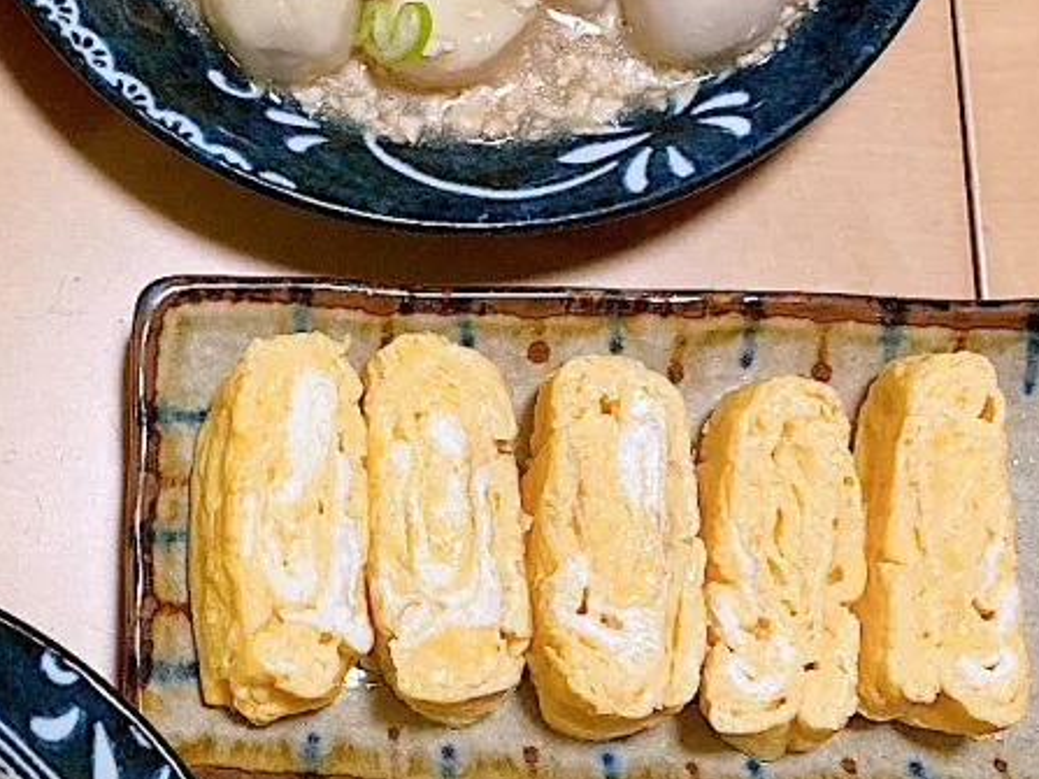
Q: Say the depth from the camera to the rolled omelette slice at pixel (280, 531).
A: It's about 528 mm away.
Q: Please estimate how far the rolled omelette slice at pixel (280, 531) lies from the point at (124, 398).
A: It's about 50 mm.
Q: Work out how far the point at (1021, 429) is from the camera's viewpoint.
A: Looks like 560 mm.
